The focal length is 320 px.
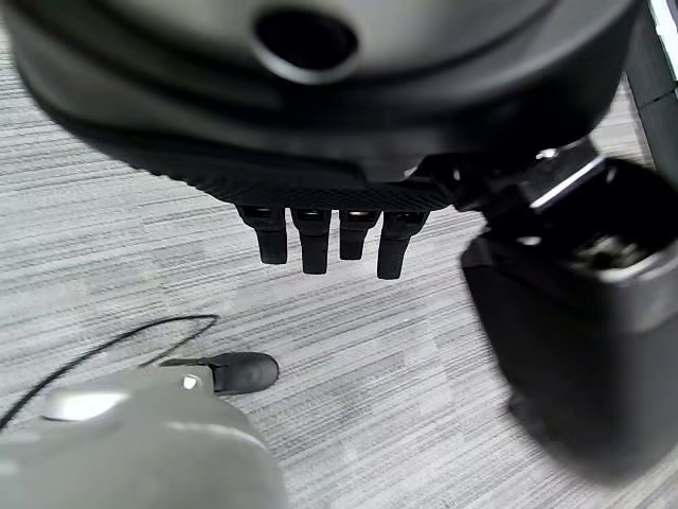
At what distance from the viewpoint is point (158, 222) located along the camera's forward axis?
0.542 meters

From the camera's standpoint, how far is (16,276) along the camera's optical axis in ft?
1.602

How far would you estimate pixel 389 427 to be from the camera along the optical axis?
65.8cm

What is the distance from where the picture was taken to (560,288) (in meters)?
0.068

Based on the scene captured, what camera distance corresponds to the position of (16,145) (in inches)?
19.49

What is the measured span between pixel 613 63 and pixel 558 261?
0.116 ft

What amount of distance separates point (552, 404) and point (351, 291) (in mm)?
565

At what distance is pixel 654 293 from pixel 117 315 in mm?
642

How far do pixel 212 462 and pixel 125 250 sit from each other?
0.458 m

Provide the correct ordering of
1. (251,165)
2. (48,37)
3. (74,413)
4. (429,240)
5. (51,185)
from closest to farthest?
(48,37) < (251,165) < (74,413) < (51,185) < (429,240)

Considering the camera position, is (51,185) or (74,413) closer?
(74,413)

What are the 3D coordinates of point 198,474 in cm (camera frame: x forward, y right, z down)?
(19.5, -9.4, 12.5)

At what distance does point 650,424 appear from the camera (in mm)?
68

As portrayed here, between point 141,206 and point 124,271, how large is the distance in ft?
0.367

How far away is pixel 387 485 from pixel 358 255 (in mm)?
653

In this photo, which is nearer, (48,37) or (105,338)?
(48,37)

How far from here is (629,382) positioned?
0.207ft

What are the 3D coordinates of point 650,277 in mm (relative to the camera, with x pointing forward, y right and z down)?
(61, 56, 2)

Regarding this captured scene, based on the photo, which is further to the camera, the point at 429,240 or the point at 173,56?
the point at 429,240

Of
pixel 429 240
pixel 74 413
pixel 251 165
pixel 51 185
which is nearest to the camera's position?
pixel 251 165

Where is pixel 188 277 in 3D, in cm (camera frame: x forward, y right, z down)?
(54.8, -28.3, 1.7)

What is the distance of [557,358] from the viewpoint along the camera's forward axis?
2.80 inches

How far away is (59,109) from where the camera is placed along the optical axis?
0.178 feet
